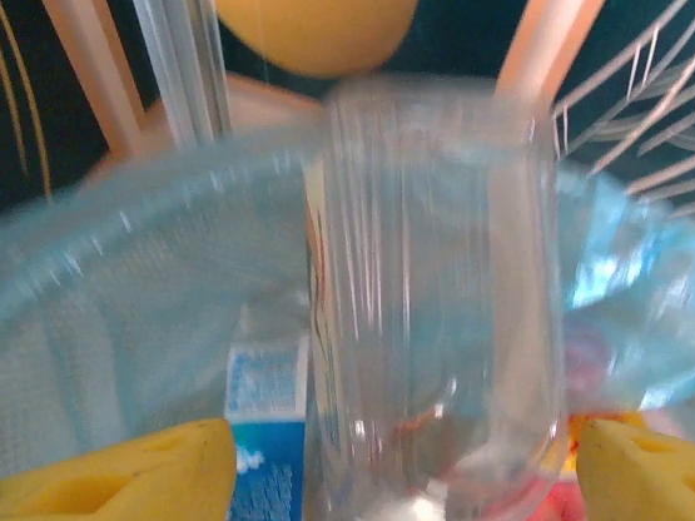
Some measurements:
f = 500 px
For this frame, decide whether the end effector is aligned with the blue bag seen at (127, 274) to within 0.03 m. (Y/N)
N
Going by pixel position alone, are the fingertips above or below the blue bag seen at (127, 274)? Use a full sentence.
In the frame, the fingertips are below the blue bag seen at (127, 274).
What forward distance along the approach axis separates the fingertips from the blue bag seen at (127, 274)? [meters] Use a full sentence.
Moving straight along its axis, the tool tip reaches the level of the blue bag seen at (127, 274) after 0.051 m.
